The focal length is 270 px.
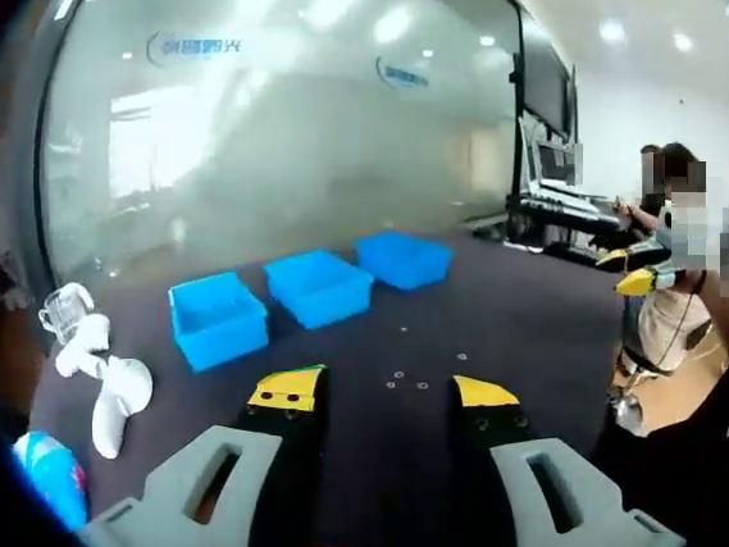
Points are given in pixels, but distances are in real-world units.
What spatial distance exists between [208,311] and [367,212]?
55.7cm

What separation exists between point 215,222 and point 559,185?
61.35 inches

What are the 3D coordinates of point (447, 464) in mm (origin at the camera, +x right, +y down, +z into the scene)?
(62, 154, 170)

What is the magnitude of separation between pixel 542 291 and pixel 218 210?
0.699 m

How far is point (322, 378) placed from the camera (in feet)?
0.339

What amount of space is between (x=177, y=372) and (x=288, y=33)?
2.420 ft

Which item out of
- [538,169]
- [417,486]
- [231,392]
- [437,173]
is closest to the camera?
[417,486]

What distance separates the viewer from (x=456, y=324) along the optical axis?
36.0 cm

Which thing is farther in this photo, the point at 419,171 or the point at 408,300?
the point at 419,171

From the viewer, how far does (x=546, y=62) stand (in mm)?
566

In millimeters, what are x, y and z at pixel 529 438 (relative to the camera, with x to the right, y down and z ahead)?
(46, 50, 58)

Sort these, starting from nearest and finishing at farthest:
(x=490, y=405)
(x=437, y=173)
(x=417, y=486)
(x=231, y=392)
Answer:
(x=490, y=405)
(x=417, y=486)
(x=231, y=392)
(x=437, y=173)

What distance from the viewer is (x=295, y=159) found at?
2.023ft

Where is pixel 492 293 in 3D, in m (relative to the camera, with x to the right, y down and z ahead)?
(0.222, 0.038, 0.436)

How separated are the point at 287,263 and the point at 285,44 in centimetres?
54.2

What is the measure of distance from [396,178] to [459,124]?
0.423 metres

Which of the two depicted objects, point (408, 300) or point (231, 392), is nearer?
point (231, 392)

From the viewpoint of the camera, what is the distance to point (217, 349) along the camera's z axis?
0.273 m

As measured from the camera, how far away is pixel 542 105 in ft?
1.993

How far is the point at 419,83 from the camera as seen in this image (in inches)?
29.74

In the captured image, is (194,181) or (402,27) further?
(402,27)

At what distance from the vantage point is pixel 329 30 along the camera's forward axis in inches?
20.16

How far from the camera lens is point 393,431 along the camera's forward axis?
0.209 m
